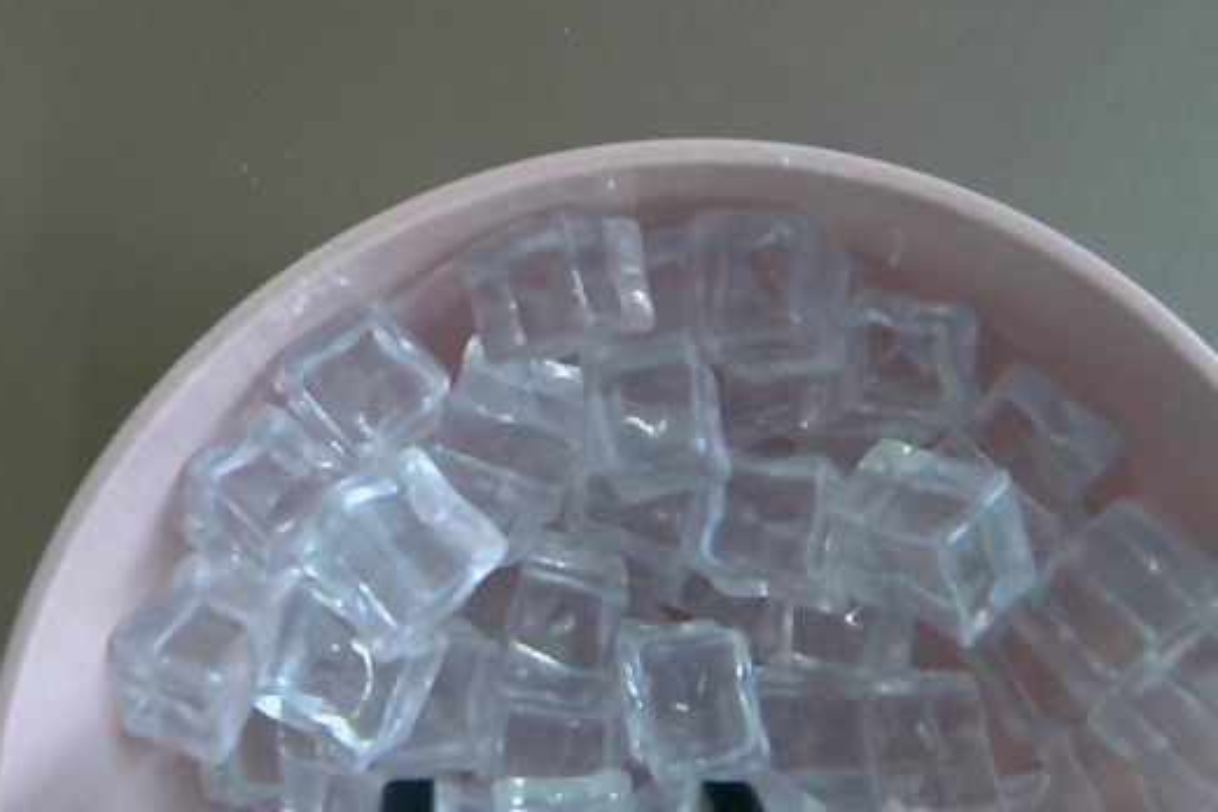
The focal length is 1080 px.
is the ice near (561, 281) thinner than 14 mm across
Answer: nope
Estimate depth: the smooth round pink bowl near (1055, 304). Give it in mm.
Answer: 162 mm
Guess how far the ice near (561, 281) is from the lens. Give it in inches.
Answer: 7.0 in
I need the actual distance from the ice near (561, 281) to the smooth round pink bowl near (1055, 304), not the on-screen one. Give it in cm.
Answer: 7.5 cm
